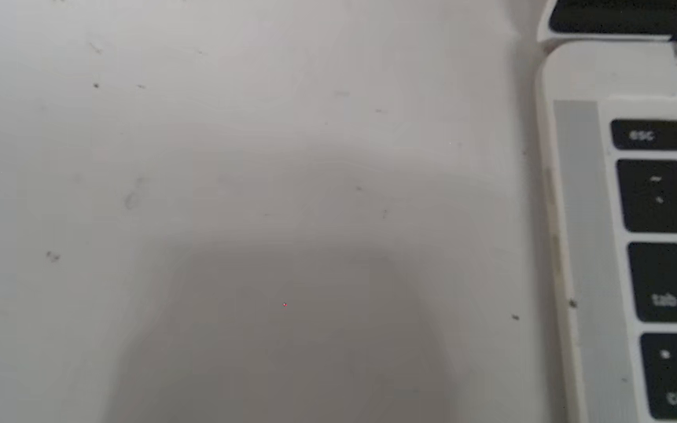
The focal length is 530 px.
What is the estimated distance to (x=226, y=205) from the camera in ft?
0.44

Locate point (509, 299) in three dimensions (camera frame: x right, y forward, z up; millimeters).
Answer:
(41, 136, -20)

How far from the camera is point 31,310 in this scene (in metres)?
0.12

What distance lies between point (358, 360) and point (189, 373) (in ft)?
0.13

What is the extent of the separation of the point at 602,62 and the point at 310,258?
93 mm

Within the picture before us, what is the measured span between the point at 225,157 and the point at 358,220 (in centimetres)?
3.8

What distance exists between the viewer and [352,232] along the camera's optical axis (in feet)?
0.45

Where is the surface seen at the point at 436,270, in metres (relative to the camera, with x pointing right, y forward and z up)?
(0.023, 0.136, -0.013)

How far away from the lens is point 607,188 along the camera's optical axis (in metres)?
0.14

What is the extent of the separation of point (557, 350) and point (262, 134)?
0.287ft

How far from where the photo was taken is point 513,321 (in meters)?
0.14

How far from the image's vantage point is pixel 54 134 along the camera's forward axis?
0.436ft

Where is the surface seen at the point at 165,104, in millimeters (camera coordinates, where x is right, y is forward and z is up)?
(-47, 137, 27)

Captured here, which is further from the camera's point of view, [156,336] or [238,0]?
[238,0]

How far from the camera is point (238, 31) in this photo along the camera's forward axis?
0.473ft

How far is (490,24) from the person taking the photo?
152mm

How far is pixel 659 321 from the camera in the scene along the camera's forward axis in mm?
136

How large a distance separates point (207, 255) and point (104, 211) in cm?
2.9

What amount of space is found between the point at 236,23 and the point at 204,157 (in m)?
0.04

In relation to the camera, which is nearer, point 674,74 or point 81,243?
point 81,243
